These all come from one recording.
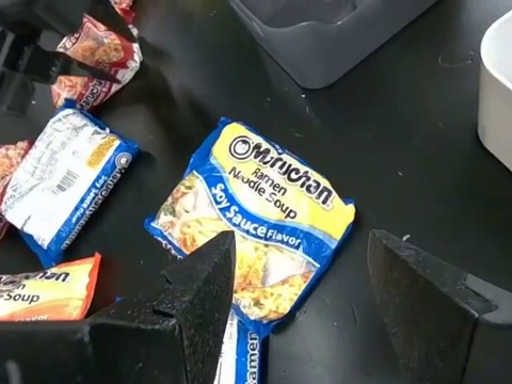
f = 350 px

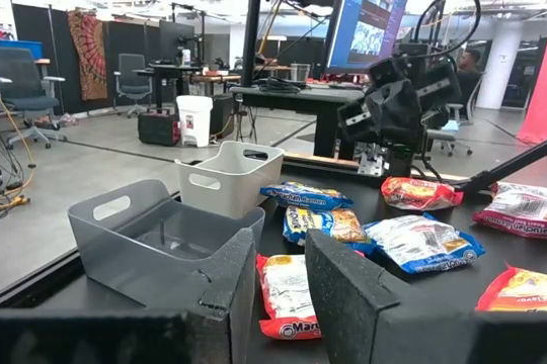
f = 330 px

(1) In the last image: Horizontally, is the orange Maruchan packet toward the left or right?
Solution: Right.
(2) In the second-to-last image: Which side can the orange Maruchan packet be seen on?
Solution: Left.
